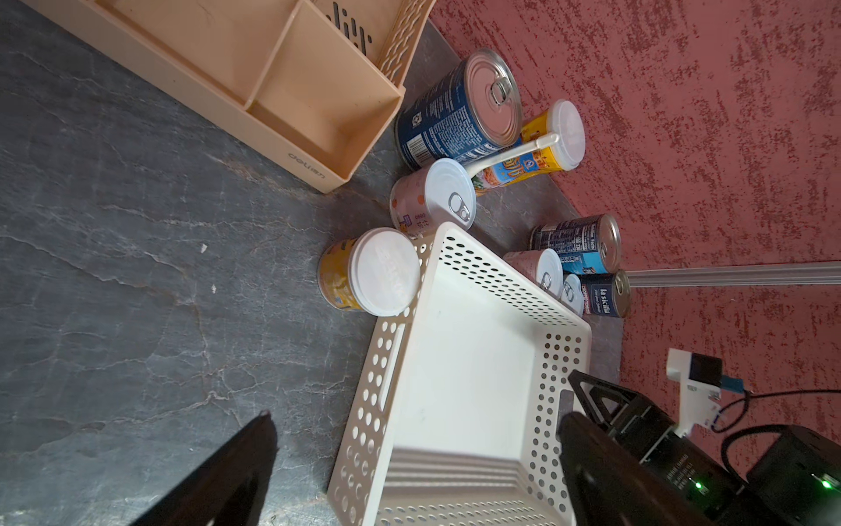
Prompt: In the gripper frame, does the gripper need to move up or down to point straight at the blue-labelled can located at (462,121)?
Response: up

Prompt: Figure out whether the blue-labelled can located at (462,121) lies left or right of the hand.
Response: right

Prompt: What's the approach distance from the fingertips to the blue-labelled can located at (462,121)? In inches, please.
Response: ~9.3 in

